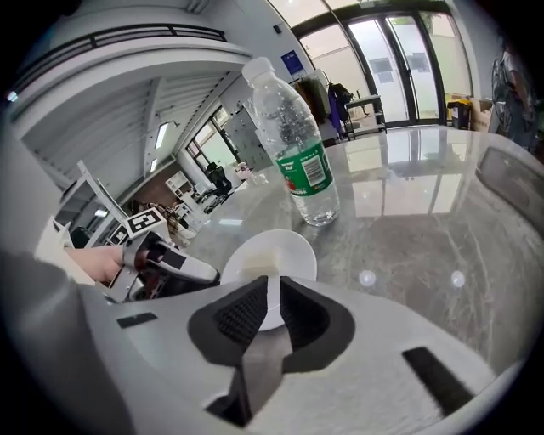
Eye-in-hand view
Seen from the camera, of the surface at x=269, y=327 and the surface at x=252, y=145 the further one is the surface at x=252, y=145.
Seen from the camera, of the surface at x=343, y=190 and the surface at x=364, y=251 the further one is the surface at x=343, y=190.
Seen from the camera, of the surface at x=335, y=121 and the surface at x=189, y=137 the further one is the surface at x=189, y=137.
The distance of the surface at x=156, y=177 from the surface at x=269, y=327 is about 614 cm.
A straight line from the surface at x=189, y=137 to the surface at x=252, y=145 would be 291 cm long.
